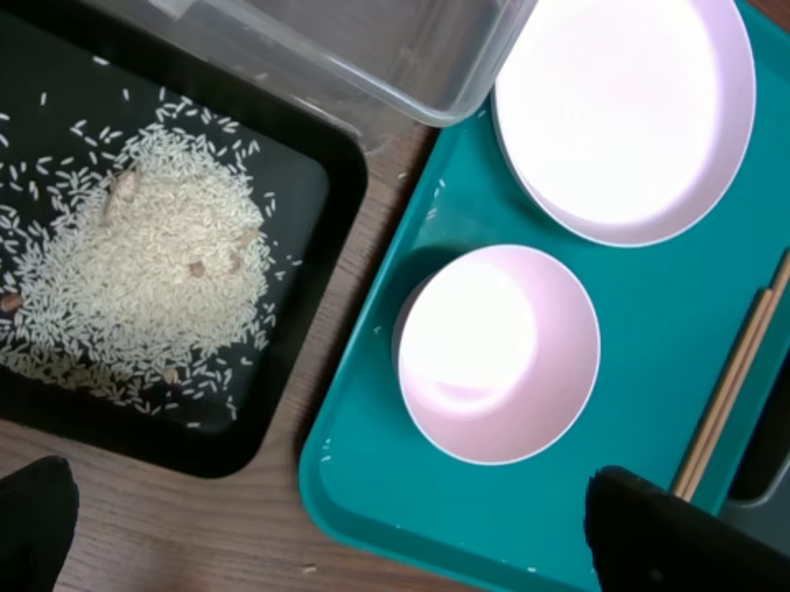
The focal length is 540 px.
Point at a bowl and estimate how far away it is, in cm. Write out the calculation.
Location: (499, 326)
Edge pixels: (398, 375), (598, 335)
Apparent size = sqrt((598 - 398)^2 + (375 - 335)^2) = 204 px
Actual size ≈ 11.5 cm
Depth = focal length * actual size / apparent size = 540 * 11.5 / 204 = 30.4 cm
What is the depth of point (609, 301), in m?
0.357
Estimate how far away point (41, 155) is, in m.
0.268
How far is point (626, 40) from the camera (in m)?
0.340
